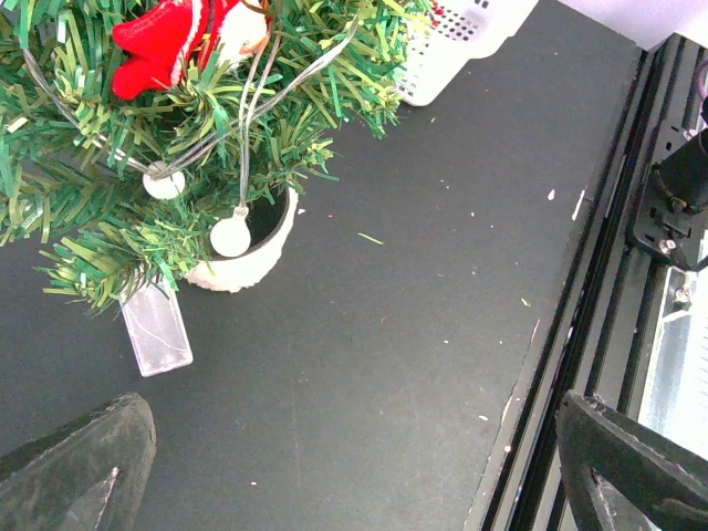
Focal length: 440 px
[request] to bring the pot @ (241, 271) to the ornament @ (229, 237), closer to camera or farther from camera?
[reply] closer
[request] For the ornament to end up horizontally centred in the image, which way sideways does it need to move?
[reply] right
